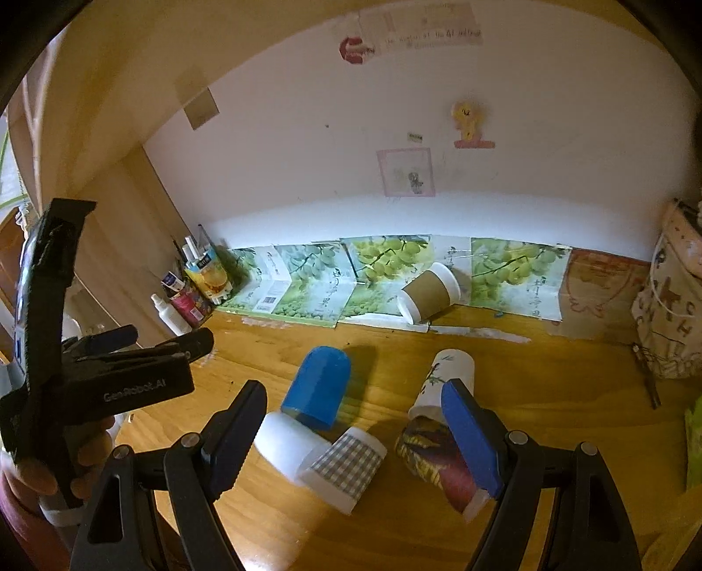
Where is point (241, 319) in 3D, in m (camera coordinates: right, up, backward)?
(-0.239, -0.025, -0.529)

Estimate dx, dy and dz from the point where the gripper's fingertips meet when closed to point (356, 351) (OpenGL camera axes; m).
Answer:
(-0.002, -0.028, -0.271)

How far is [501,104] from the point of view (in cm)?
20.3

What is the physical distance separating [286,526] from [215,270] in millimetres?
516

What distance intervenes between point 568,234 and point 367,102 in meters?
0.314

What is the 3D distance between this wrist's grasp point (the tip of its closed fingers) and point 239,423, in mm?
63

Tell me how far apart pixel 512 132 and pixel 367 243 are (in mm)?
280

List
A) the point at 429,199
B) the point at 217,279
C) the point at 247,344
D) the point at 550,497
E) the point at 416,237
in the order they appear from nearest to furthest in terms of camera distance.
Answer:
the point at 550,497, the point at 429,199, the point at 416,237, the point at 247,344, the point at 217,279

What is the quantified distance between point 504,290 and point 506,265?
0.047m

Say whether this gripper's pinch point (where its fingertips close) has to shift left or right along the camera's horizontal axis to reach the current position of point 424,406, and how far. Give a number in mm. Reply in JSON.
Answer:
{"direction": "right", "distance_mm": 66}

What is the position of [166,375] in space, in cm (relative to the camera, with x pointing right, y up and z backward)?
(-9.8, -3.5, -11.2)

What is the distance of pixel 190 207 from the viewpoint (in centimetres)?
50.2

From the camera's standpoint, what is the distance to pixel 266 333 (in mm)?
479

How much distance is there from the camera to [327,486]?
214mm

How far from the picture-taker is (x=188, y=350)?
13.9 cm

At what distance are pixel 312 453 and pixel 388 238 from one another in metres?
0.316

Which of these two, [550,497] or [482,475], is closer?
[482,475]

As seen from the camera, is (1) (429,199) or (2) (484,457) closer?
(2) (484,457)

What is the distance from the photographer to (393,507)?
233 mm

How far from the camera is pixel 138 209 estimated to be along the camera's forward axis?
42.2cm

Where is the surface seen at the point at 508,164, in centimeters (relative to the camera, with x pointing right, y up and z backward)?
(18.1, 17.1, -25.3)

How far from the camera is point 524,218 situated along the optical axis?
0.294 m

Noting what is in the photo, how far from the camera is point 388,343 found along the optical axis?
39.3cm

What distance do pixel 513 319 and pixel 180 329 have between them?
0.667 m

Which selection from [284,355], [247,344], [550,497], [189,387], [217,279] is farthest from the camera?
[217,279]

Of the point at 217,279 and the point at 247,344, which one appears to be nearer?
the point at 247,344

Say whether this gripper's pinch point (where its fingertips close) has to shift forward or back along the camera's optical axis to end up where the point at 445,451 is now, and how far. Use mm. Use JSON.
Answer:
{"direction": "forward", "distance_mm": 78}
